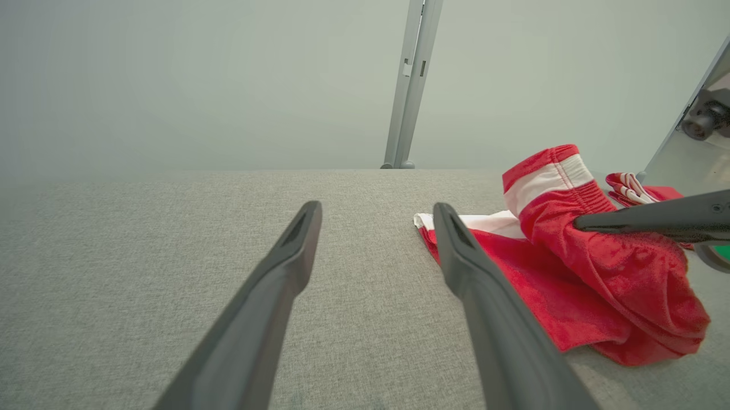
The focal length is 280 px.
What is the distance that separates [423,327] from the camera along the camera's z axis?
0.204m

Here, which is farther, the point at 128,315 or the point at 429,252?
the point at 429,252

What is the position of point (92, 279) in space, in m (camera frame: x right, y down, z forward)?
(-0.213, 0.067, 0.205)

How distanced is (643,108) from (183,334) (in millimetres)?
1289

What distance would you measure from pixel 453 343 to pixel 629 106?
1.082 metres

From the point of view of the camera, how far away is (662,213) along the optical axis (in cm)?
15.8

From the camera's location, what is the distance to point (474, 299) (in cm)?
7.0

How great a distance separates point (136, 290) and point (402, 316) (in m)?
0.203

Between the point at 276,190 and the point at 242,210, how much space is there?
0.183 ft

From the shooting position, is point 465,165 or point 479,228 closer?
point 479,228

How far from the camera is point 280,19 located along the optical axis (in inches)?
21.39

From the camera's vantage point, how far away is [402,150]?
767mm

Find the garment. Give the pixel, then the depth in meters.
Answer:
(598, 278), 0.172 meters

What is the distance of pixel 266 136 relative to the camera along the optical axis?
66.0 centimetres

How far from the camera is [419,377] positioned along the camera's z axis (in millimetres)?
176

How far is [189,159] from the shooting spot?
0.647 meters

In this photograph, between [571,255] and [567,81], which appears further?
[567,81]

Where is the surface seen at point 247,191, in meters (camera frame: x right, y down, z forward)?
(-0.142, -0.004, 0.334)
